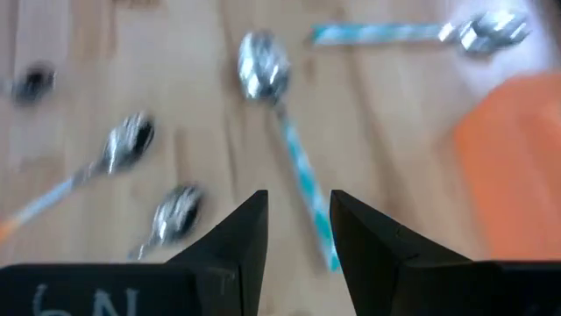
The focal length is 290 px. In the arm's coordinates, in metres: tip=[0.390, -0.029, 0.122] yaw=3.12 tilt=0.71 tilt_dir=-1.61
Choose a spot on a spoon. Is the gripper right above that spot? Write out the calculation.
Spoon: pixel (264, 66)
Where the gripper would land: (290, 232)
Error right in the picture ≈ -0.022 m
Error up in the picture ≈ 0.130 m
Picture right, in the arm's axes = (cos(yaw), sin(yaw)) = (cos(3.12), sin(3.12)) = (-1.000, 0.022)
Picture up, in the arm's axes = (-sin(yaw), cos(yaw)) = (-0.022, -1.000)
Move = error right · picture right + error up · picture up = -0.022 · (-1.000, 0.022) + 0.130 · (-0.022, -1.000) = (0.019, -0.130) m
Target = tip + move = (0.390, -0.029) + (0.019, -0.130) = (0.409, -0.159) m
Distance to move = √(0.019² + (-0.130)²) = 0.131 m
Lined up (within 0.02 m)? 0.131 ≥ 0.02, so no
